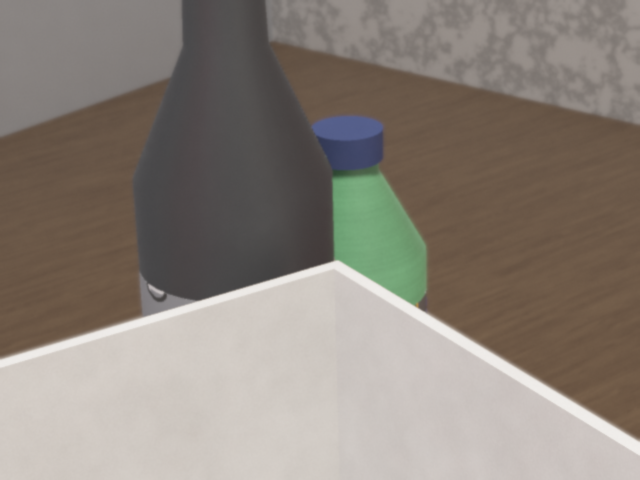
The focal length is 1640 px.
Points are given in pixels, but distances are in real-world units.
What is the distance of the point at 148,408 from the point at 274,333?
0.172 feet

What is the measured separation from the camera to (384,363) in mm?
567

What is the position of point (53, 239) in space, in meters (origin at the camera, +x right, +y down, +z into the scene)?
(-0.526, -0.001, 3.238)

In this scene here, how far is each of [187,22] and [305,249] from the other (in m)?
0.09

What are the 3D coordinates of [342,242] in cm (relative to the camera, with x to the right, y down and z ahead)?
(0.9, 0.1, 67.4)

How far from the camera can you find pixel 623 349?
2.75 metres

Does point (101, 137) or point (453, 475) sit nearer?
point (453, 475)

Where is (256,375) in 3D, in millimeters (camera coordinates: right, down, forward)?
(-22, 48, 577)

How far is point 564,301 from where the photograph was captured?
2.92m

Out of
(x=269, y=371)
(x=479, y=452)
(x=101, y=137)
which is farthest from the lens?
(x=101, y=137)

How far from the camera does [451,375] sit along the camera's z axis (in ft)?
1.75

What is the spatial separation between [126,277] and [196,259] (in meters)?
2.49

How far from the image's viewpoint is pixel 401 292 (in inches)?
26.90

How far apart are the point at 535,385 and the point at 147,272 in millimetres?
180

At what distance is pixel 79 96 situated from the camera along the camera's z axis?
3950 mm

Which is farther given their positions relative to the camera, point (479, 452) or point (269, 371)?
point (269, 371)

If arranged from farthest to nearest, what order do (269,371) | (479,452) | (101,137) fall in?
(101,137), (269,371), (479,452)

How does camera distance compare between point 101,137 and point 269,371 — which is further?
point 101,137

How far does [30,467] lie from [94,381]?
1.37 inches

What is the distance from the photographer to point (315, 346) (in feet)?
1.93

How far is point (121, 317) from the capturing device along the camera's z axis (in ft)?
9.55

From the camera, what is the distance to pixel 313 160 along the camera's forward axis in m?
0.61

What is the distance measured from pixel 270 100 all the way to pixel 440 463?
14.5 centimetres
